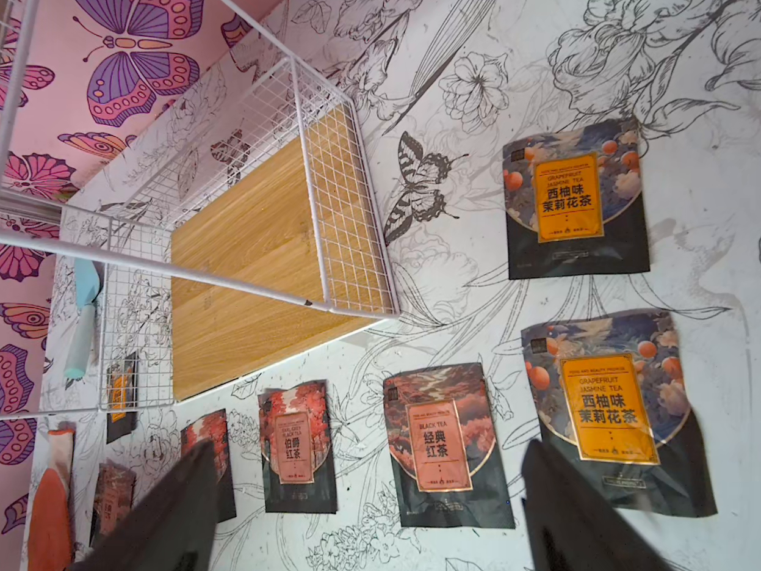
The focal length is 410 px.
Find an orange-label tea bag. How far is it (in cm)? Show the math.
Position in the image: (434, 421)
Opposite edges: (412, 451), (464, 444)
Size in the image = sqrt((464 - 412)**2 + (451 - 444)**2) = 52 px
Real size ~ 3.7 cm
Distance = focal length * real size / size in the image = 410 * 3.7 / 52 = 29.2 cm
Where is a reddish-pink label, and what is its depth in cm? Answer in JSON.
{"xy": [291, 426], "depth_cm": 35.5}
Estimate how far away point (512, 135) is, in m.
0.289
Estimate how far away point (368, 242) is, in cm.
32.3
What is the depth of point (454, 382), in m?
0.277
